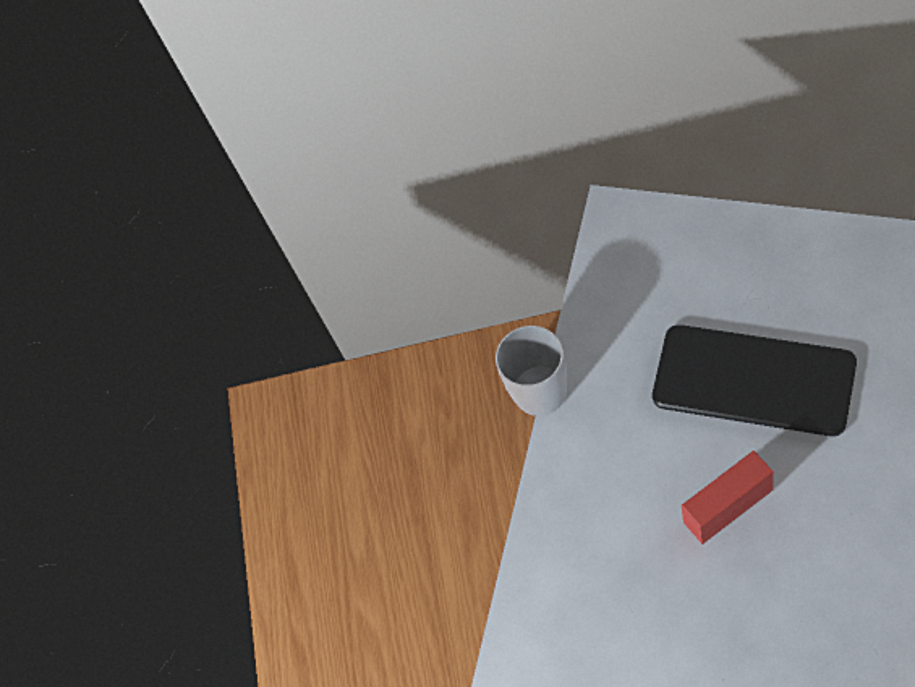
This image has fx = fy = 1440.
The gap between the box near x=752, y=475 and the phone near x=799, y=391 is 1.4 in.
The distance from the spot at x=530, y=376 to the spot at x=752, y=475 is 7.7 in.
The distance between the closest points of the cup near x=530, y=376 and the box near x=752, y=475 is 5.0 in.
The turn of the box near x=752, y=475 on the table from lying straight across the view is 35 deg.
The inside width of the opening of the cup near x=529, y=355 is 1.8 in.
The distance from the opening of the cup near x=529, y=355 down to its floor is 2.2 in.
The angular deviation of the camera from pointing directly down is 29 deg.
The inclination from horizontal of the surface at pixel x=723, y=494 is 1 deg.
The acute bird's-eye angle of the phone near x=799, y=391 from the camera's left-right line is 15 deg.
